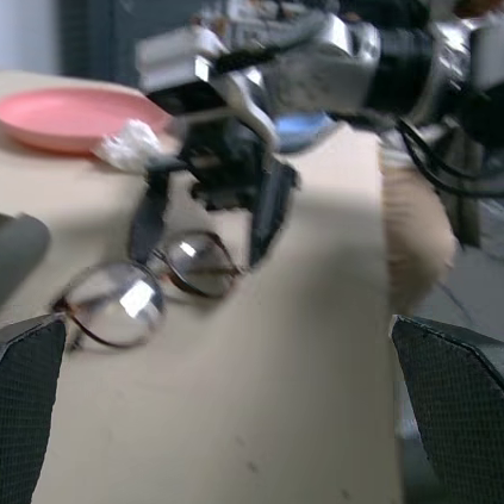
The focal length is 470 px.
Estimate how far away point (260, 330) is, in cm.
26.3
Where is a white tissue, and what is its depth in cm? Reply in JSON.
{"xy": [128, 151], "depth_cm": 43.9}
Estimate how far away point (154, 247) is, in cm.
29.7
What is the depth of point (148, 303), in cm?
26.3
